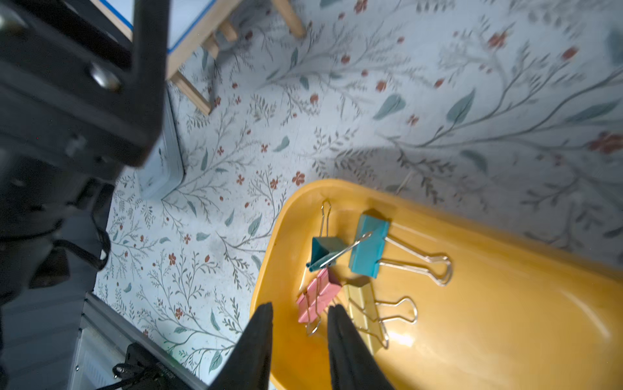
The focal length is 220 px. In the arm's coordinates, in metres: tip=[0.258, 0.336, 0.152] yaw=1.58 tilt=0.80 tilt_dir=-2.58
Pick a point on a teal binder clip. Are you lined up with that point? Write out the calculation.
Teal binder clip: at (366, 260)
Going straight down, the gripper lands at: (365, 275)
Offset right in the picture ≈ 0.002 m
Offset up in the picture ≈ 0.012 m
Picture right, in the arm's axes = (cos(yaw), sin(yaw)) = (cos(1.58), sin(1.58)) = (-0.009, 1.000)
Picture up, in the arm's axes = (-sin(yaw), cos(yaw)) = (-1.000, -0.009)
Move = offset right × picture right + offset up × picture up = 0.002 × (-0.009, 1.000) + 0.012 × (-1.000, -0.009) = (-0.012, 0.002) m
New position = tip + move = (0.258, 0.336) + (-0.012, 0.002) = (0.246, 0.338) m
Length of the move = √((-0.012)² + 0.002²) = 0.012 m
Lined up (within 0.02 m)? 0.012 < 0.02, so yes
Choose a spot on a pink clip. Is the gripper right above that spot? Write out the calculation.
Pink clip: at (316, 297)
Going straight down, the gripper lands at: (365, 275)
Offset right in the picture ≈ -0.046 m
Offset up in the picture ≈ -0.022 m
Picture right, in the arm's axes = (cos(yaw), sin(yaw)) = (cos(1.58), sin(1.58)) = (-0.009, 1.000)
Picture up, in the arm's axes = (-sin(yaw), cos(yaw)) = (-1.000, -0.009)
Move = offset right × picture right + offset up × picture up = -0.046 × (-0.009, 1.000) + (-0.022) × (-1.000, -0.009) = (0.022, -0.046) m
New position = tip + move = (0.258, 0.336) + (0.022, -0.046) = (0.280, 0.290) m
Length of the move = √(0.022² + (-0.046)²) = 0.051 m
Lined up (within 0.02 m)? 0.051 ≥ 0.02, so no
